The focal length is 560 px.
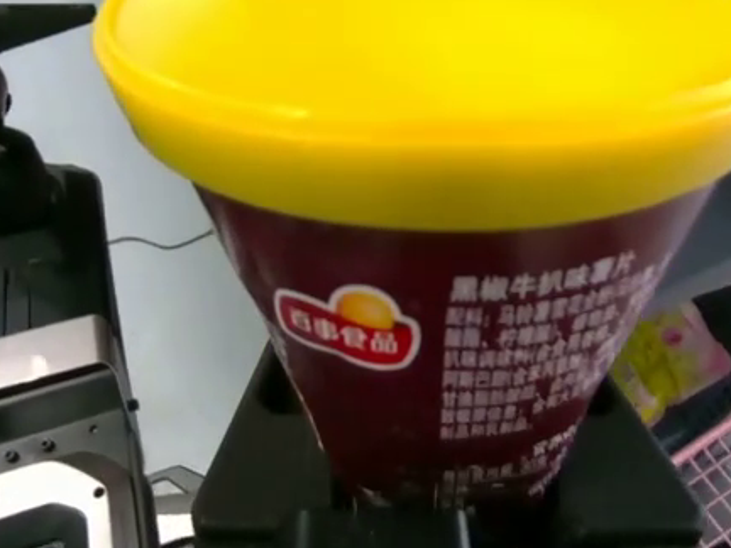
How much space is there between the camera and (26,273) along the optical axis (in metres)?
0.473

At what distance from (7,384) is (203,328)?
3.012 ft

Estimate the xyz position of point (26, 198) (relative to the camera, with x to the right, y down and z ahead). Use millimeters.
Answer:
(-297, -66, 479)

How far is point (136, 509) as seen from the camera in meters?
0.396

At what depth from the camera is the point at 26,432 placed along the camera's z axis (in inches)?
16.37

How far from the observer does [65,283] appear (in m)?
0.472

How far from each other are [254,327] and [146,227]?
0.503m

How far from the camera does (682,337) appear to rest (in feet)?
2.032

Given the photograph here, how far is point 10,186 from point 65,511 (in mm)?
271

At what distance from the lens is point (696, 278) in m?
0.362

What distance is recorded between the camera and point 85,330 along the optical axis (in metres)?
0.446

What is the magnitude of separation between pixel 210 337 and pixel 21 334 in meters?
0.877

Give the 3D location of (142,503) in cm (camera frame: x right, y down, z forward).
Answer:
(-16.2, 16.7, 40.1)

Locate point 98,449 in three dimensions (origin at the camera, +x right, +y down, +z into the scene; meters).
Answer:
(-0.199, 0.131, 0.412)

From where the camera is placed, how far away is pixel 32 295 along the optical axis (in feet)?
1.509

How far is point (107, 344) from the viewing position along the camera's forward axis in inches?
17.50
